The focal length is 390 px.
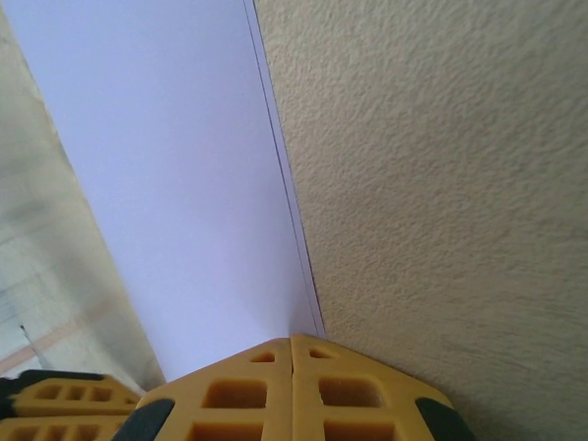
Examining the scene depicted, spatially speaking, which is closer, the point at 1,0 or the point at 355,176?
the point at 355,176

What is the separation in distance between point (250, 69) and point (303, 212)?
26mm

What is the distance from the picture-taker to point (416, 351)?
6.8 centimetres

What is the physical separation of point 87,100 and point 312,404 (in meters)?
0.102

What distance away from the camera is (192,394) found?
0.216 feet

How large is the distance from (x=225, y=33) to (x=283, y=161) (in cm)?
2.4

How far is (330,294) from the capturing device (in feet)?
0.252

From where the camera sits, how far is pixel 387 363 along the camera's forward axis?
0.074 meters

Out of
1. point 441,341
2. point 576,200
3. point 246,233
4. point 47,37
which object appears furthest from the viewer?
point 47,37

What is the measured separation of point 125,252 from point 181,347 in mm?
41

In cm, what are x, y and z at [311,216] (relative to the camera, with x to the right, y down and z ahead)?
(0.3, -0.1, 7.1)

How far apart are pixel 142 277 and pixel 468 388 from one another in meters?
0.114

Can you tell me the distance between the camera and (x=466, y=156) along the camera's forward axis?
48 millimetres

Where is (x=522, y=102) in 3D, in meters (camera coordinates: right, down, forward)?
(0.025, -0.013, 0.041)

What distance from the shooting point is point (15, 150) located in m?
0.187

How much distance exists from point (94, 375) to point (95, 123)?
15.2cm

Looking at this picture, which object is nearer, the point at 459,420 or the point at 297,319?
the point at 459,420

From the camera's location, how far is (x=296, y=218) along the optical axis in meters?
0.073

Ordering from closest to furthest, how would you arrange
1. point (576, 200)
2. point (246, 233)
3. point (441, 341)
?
point (576, 200) → point (441, 341) → point (246, 233)

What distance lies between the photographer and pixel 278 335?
96mm

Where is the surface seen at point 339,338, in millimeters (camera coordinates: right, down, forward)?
(9, 24, 81)

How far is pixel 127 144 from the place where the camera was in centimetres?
10.5
